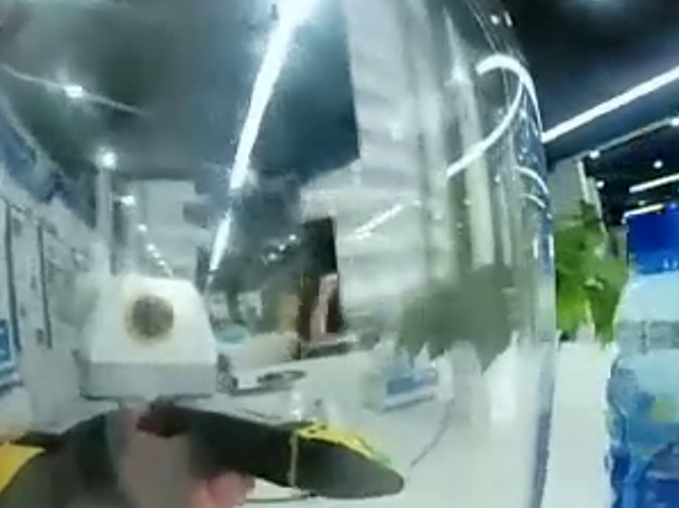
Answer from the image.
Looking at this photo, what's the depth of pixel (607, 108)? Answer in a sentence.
Pixel (607, 108) has a depth from the camera of 393.6cm.
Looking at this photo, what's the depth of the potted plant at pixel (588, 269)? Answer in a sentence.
The potted plant at pixel (588, 269) has a depth from the camera of 55.5cm.
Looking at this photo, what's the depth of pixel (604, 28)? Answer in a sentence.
Pixel (604, 28) has a depth from the camera of 294.8cm.
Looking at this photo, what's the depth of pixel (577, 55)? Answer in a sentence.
Pixel (577, 55) has a depth from the camera of 331.1cm.
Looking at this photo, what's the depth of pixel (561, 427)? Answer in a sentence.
Pixel (561, 427) has a depth from the camera of 60.0cm.
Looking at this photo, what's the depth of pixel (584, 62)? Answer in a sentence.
Pixel (584, 62) has a depth from the camera of 337.5cm.
